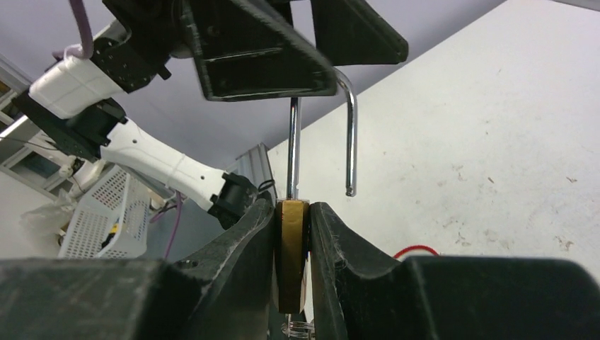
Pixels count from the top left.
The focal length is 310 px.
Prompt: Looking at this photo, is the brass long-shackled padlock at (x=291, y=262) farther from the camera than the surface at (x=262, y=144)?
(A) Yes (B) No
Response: B

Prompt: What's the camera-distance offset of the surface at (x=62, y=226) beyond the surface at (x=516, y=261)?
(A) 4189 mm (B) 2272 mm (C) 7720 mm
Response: B

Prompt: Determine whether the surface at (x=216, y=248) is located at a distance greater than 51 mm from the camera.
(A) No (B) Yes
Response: B

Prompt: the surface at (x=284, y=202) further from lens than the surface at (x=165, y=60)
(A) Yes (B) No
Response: B

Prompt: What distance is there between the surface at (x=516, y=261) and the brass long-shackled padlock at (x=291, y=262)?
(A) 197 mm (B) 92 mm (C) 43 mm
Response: B

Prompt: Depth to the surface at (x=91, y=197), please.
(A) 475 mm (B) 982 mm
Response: B

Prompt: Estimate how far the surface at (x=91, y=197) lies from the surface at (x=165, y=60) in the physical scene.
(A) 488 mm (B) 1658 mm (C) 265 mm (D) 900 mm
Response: D

